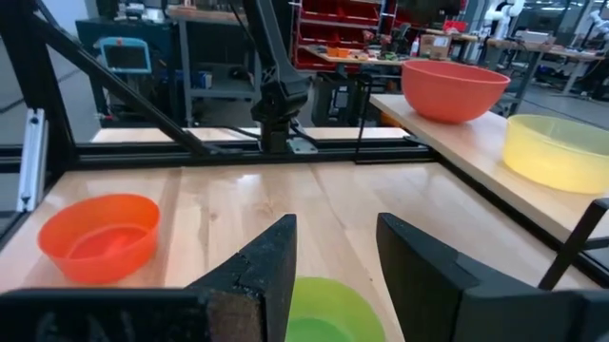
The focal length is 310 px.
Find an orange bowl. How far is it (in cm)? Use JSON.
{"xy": [453, 90], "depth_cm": 40.2}
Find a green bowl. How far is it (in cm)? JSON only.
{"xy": [333, 317], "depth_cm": 30.4}
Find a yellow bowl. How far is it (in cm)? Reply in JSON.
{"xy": [557, 147], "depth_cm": 28.3}
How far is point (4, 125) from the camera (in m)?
2.343
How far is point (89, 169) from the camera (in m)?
0.507
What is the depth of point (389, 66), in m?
2.966
